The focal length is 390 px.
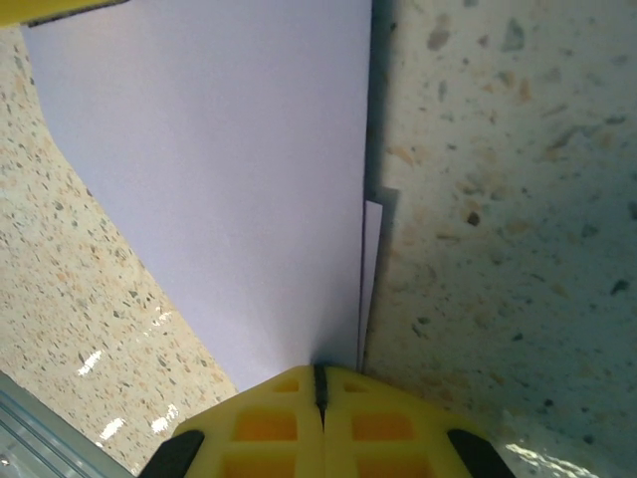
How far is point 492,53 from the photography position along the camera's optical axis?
0.172ft

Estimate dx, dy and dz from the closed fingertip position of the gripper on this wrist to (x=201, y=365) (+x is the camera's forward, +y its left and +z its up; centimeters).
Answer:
(2.5, 3.7, -0.3)

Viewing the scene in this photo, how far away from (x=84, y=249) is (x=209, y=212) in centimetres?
6.4

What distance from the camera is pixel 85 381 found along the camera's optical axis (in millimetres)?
170

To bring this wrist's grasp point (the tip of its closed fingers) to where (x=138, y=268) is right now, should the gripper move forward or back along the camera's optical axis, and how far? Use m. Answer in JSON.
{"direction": "forward", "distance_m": 0.022}

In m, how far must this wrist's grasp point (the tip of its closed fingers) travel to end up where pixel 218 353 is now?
0.035

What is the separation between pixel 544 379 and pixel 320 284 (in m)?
0.044

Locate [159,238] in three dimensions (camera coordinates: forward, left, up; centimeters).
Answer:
(10.4, 4.3, 0.1)

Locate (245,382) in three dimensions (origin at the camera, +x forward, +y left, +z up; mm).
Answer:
(110, 21, -39)

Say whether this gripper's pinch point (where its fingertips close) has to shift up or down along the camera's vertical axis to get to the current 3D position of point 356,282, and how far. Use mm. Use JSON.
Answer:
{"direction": "up", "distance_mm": 27}

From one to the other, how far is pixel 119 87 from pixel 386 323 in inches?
3.18

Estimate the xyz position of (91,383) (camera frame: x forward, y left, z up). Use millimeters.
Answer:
(168, 100, -61)

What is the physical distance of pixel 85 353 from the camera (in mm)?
158

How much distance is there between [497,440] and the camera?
2.96 inches

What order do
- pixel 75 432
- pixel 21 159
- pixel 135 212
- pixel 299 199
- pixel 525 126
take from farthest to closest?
pixel 75 432 > pixel 21 159 > pixel 135 212 > pixel 299 199 > pixel 525 126

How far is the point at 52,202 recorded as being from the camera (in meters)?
0.126

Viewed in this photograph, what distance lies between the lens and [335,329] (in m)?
0.084

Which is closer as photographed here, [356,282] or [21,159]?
[356,282]

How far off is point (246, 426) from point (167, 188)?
0.190 ft

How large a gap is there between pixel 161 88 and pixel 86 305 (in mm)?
96

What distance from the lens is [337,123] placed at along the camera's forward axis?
0.216ft

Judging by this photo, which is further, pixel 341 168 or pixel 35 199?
pixel 35 199

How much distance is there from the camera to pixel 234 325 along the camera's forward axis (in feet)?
0.334

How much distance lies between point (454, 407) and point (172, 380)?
0.094 metres

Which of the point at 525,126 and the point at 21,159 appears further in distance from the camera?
the point at 21,159

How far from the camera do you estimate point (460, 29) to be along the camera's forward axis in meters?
0.053

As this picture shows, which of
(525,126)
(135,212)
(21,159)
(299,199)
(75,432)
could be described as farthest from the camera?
(75,432)
